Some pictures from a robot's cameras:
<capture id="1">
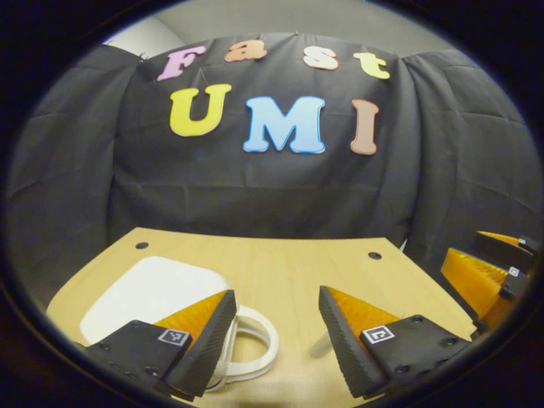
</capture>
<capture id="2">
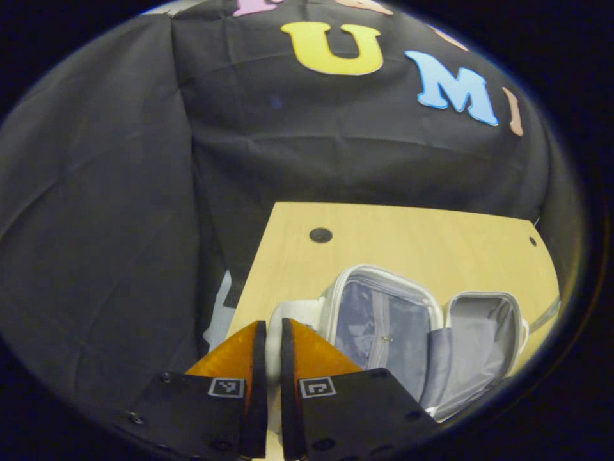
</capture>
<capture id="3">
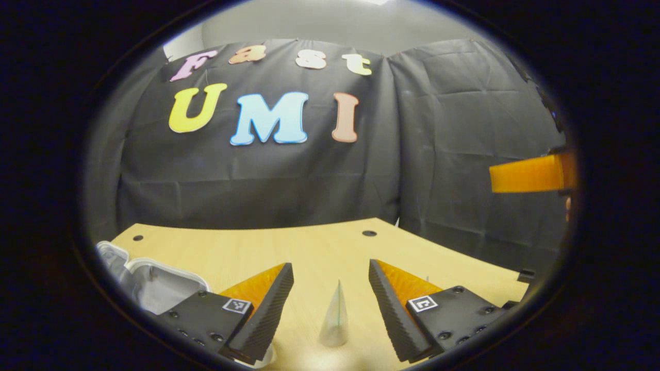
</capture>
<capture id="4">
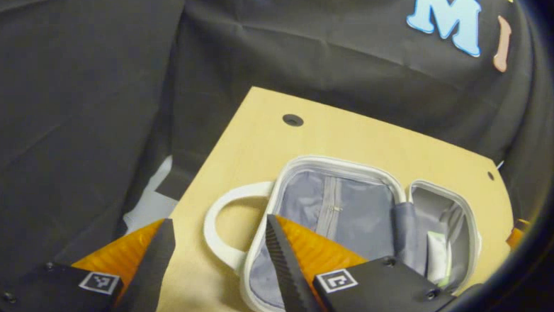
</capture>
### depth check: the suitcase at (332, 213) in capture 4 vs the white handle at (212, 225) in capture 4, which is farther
The suitcase.

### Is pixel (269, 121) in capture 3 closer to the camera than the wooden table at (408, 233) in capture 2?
No.

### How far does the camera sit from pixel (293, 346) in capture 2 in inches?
About 4.1 inches.

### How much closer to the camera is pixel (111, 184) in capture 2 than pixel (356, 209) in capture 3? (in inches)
19.7 inches.

